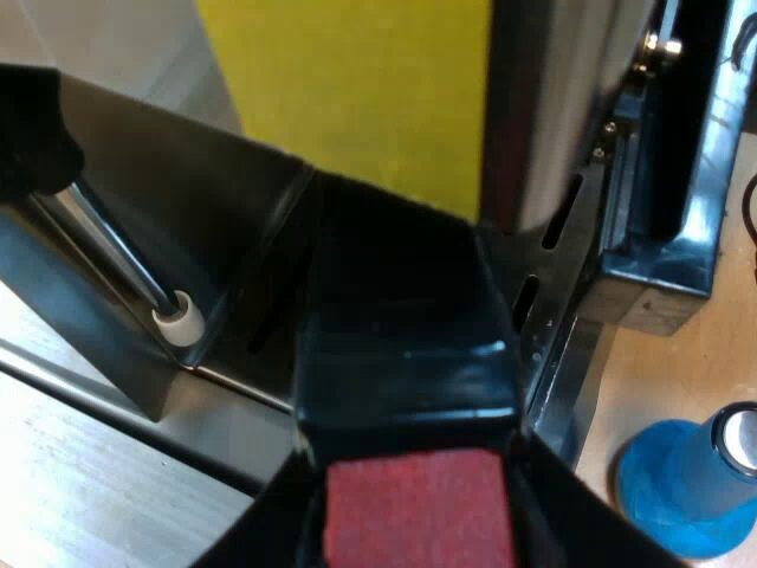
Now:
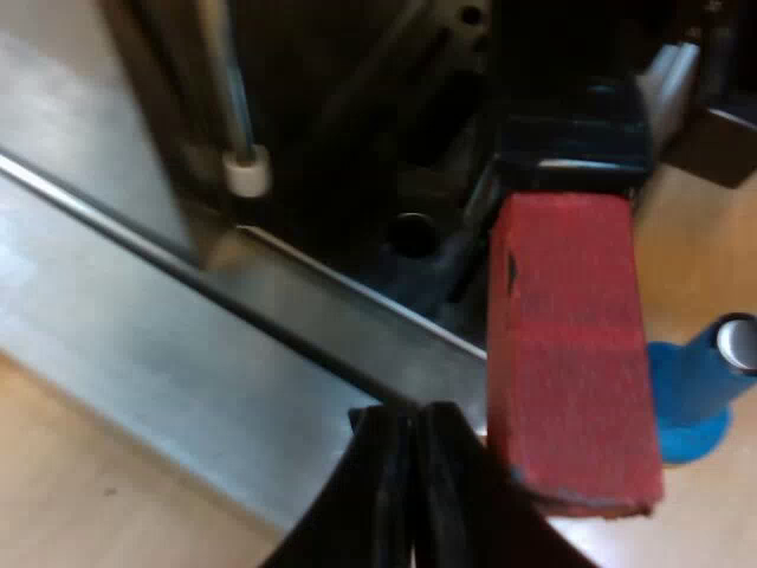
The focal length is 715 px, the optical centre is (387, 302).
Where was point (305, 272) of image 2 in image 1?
[264, 409]
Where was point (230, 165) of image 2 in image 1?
[160, 322]
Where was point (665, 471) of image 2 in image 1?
[694, 567]
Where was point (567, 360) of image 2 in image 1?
out of view
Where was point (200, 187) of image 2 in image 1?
[134, 345]
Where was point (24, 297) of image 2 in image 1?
out of view
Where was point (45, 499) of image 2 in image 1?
out of view
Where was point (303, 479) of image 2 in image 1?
out of view
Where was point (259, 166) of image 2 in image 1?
[191, 315]
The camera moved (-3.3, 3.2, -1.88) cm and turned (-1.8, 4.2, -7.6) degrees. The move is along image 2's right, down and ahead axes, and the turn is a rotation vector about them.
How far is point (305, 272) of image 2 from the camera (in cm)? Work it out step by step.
Same point in image 1: (264, 409)
Lens distortion: small
With the camera's turn undone = (264, 409) rotated by (1.8, -4.2, 7.6) degrees = (198, 367)
Shift in x = 198 − 305 = -107 px
Pixels from centre = 198 − 387 = -189 px
Depth = (focal length × move right − pixels from centre × move ahead) ÷ shift = (715 × (-3.3) − (-189) × (-1.88)) ÷ (-107) = (-2359.5 − 355.32) ÷ (-107) = -2714.82 ÷ (-107) = 25.4 cm
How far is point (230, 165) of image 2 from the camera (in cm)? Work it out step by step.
Same point in image 1: (160, 322)
Lens distortion: small
With the camera's turn undone = (160, 322) rotated by (1.8, -4.2, 7.6) degrees = (102, 265)
Shift in x = 102 − 230 = -128 px
Pixels from centre = 102 − 387 = -285 px
Depth = (focal length × move right − pixels from centre × move ahead) ÷ shift = (715 × (-3.3) − (-285) × (-1.88)) ÷ (-128) = (-2359.5 − 535.8) ÷ (-128) = -2895.3 ÷ (-128) = 22.6 cm
